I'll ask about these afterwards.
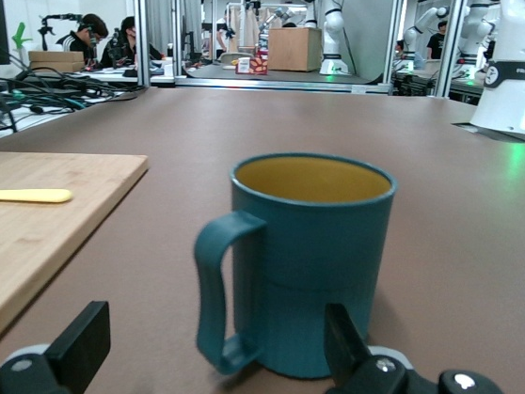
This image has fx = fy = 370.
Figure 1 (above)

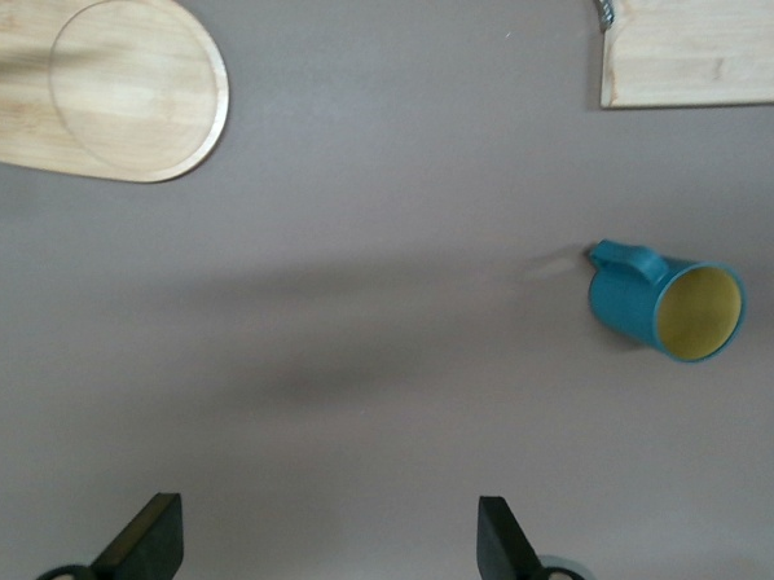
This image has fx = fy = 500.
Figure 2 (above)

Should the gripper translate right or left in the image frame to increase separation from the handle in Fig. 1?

right

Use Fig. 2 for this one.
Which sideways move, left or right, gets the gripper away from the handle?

left

